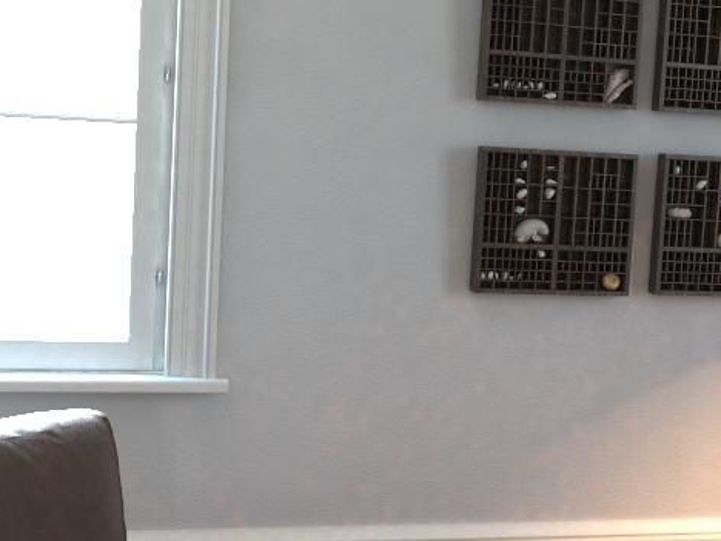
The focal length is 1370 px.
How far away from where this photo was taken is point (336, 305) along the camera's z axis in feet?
12.6

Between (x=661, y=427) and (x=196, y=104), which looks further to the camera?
(x=661, y=427)

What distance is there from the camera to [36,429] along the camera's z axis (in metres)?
2.93

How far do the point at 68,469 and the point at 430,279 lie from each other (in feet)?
4.23

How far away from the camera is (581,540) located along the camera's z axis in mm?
3995

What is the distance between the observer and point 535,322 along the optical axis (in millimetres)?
3945

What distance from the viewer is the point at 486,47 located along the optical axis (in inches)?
149

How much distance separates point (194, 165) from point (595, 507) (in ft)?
5.04

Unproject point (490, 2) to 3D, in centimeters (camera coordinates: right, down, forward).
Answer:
(36, -75, 377)

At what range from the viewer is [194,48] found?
12.1ft

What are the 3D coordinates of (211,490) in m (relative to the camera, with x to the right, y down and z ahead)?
(-0.40, 0.60, 3.81)

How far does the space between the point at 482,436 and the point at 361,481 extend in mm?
372

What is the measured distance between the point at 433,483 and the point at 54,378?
109cm

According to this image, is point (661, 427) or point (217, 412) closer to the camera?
point (217, 412)

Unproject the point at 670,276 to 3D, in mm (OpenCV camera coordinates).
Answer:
(913, 19, 3962)

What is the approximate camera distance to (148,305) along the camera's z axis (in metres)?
3.78

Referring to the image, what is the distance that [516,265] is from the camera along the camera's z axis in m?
3.86

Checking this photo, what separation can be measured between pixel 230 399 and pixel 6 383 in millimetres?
582

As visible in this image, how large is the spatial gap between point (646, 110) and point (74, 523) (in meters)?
2.02

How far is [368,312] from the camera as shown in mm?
3853
